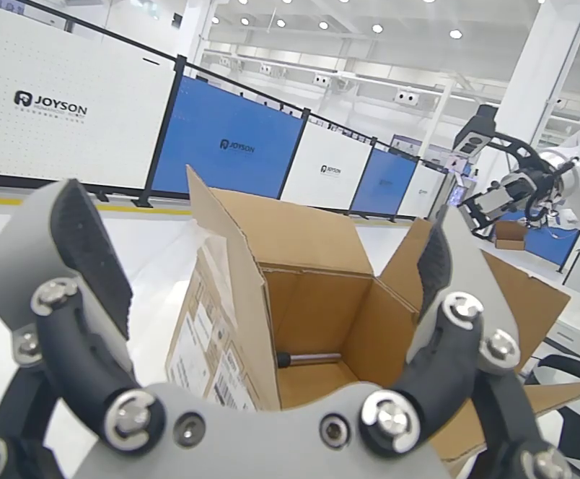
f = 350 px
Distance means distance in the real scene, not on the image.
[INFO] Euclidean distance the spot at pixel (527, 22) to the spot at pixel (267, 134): 864 cm
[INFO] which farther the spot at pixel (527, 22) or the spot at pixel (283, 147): the spot at pixel (527, 22)
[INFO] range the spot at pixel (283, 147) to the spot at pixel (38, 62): 214 cm
